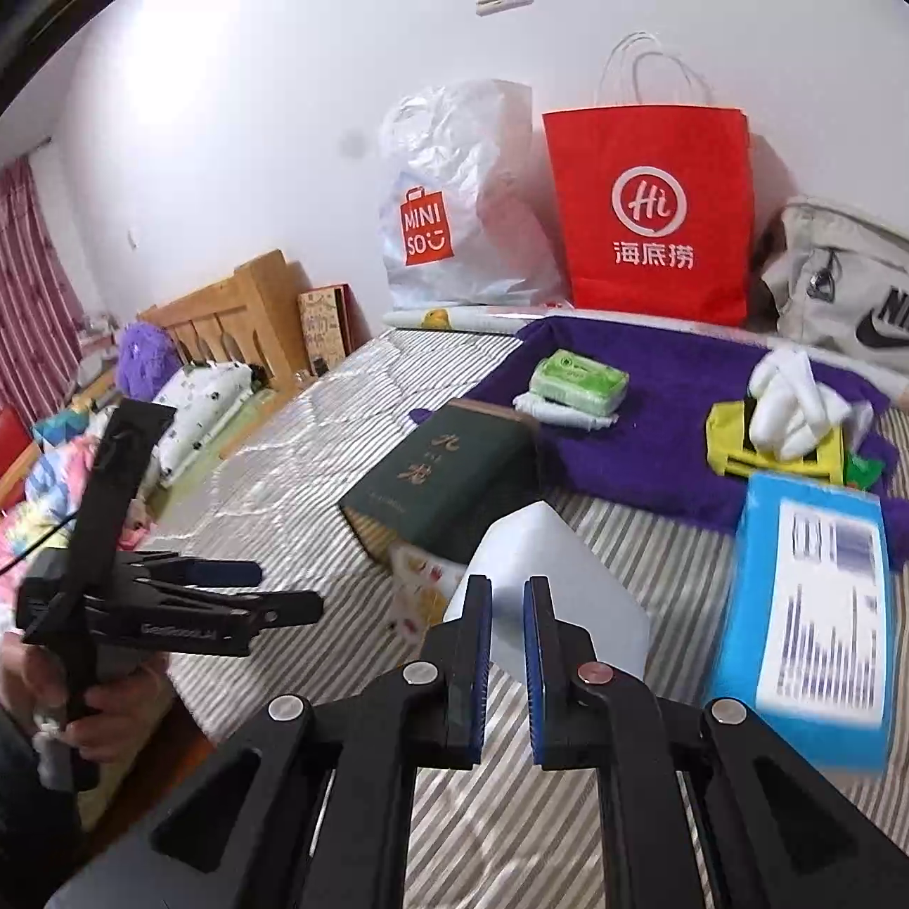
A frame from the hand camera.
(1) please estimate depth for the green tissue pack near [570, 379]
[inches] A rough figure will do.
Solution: roughly 14 in
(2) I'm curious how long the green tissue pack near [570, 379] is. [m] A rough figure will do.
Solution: roughly 0.08 m
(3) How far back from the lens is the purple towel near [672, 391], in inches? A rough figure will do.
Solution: roughly 15 in
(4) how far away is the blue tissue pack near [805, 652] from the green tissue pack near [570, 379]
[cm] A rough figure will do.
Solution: roughly 27 cm
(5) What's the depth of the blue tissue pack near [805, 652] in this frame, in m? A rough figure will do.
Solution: roughly 0.14 m
